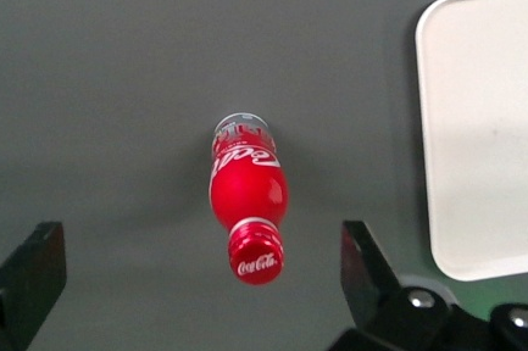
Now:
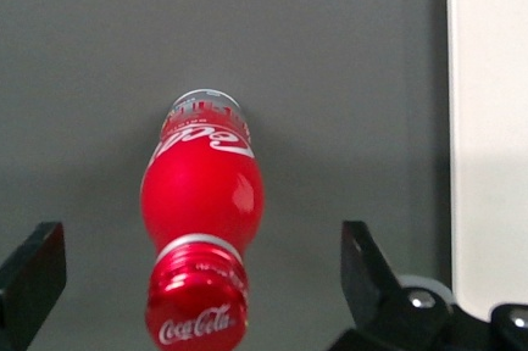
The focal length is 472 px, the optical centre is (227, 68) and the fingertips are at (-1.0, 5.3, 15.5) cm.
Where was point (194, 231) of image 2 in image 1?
[249, 216]
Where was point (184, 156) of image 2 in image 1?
[237, 170]
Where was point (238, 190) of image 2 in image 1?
[272, 190]
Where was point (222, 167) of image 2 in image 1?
[261, 176]
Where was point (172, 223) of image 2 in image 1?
[236, 212]
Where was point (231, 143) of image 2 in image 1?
[265, 158]
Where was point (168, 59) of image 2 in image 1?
[211, 90]
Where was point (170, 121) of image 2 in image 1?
[219, 140]
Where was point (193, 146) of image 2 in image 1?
[242, 163]
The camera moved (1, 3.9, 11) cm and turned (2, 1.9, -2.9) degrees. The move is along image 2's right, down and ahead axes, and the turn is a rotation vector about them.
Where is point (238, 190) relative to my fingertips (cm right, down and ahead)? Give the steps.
In image 1: (272, 190)
Lens distortion: small
Without the rotation = (272, 190) rotated by (-2, -1.9, 2.9) degrees = (250, 209)
Parallax in y = 209 - 190 = 19 px
Pixels from centre = 209 - 68 = 141 px
Depth = (focal length * move down - pixels from centre * move ahead) / parallax = (472 * 3.9 - 141 * 11) / 19 = (1840.8 - 1551) / 19 = 289.8 / 19 = 15.3 cm
Right of the camera = (x - centre x) * depth / focal length = (238 - 227) * 15.3 / 472 = 0.4 cm
Down from the camera = (y - centre y) * depth / focal length = (190 - 68) * 15.3 / 472 = 4.0 cm
From the fingertips = (right, down, depth) - fingertips = (0.4, 4.0, 15.3) - (-1.0, 5.3, 15.5) = (1.4, -1.3, -0.2) cm
Would the fingertips close on that exact spot? maybe
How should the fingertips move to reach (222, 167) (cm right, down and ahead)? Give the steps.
In image 1: (261, 176)
Lens distortion: small
Without the rotation = (261, 176) rotated by (-2, -1.9, 2.9) degrees = (240, 194)
Parallax in y = 194 - 167 = 27 px
Pixels from centre = 194 - 68 = 126 px
Depth = (focal length * move down - pixels from centre * move ahead) / parallax = (472 * 3.9 - 126 * 11) / 27 = (1840.8 - 1386) / 27 = 454.8 / 27 = 16.8 cm
Right of the camera = (x - centre x) * depth / focal length = (222 - 227) * 16.8 / 472 = -0.2 cm
Down from the camera = (y - centre y) * depth / focal length = (167 - 68) * 16.8 / 472 = 3.5 cm
From the fingertips = (right, down, depth) - fingertips = (-0.2, 3.5, 16.8) - (-1.0, 5.3, 15.5) = (0.8, -1.8, 1.3) cm
Would the fingertips close on that exact spot? maybe
